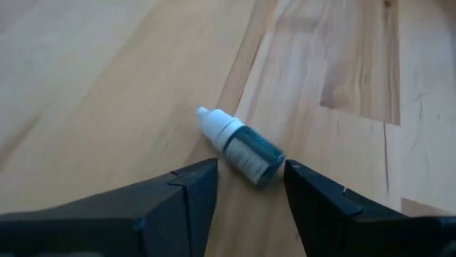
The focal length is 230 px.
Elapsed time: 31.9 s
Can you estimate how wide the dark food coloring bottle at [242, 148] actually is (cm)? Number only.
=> 1.8
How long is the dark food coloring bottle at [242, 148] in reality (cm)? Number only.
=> 5.3
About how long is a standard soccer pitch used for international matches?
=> A soccer pitch for international matches is about 100 to 110 metres long.
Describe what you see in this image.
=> A small dark bottle with a white cap lies on its side on a light wooden surface, with two black gripper fingers on either side of its lower end.
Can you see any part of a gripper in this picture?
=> Yes, two dark gripper fingers are visible at the bottom of the picture.
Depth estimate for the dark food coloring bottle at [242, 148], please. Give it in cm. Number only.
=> 10.0
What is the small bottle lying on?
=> A wooden surface
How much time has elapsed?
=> 31.9 seconds have elapsed.
